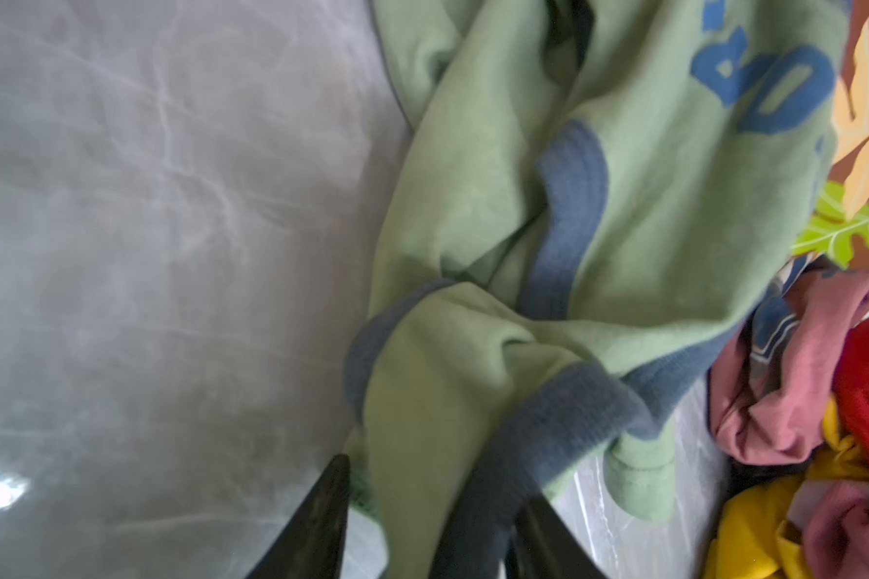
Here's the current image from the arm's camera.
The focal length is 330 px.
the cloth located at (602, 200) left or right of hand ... Right
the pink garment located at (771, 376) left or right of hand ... Right
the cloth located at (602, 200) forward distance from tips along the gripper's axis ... 4 centimeters
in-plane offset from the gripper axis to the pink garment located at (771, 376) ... Right by 26 centimeters, then down by 7 centimeters
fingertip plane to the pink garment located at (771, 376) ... 12 centimeters
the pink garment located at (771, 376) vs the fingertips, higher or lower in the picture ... Higher
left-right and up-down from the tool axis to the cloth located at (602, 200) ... Right by 5 centimeters, then up by 7 centimeters
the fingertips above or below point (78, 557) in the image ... Above
